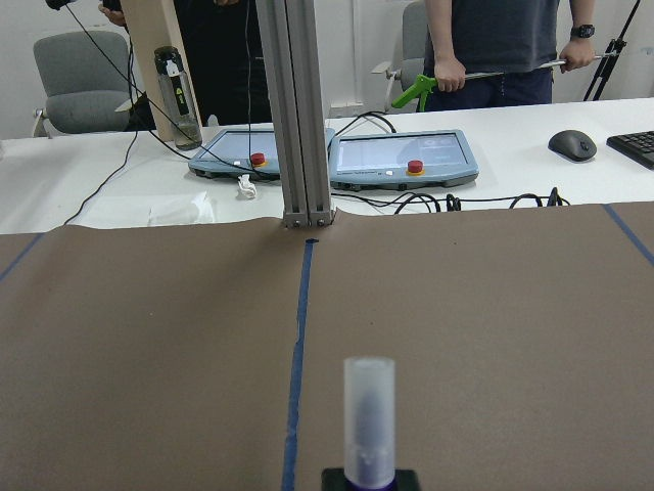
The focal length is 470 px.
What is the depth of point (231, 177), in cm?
102.3
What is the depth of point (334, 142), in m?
1.083
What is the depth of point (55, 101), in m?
2.178
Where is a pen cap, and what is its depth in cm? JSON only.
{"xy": [369, 398], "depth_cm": 13.7}
